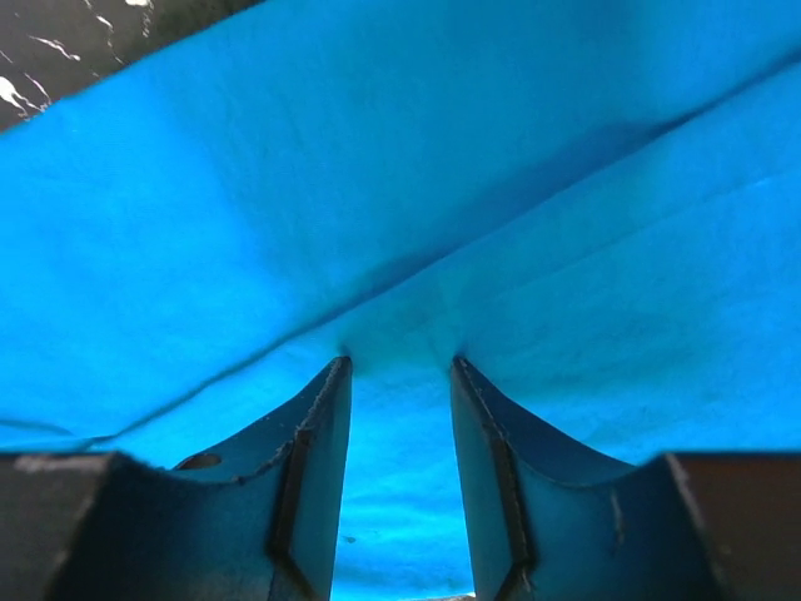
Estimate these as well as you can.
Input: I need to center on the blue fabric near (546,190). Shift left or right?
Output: right
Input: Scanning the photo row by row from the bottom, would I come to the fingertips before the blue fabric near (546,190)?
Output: yes
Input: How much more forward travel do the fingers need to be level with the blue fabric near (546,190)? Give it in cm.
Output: 1.6
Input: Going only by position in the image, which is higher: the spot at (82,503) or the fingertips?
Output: the fingertips
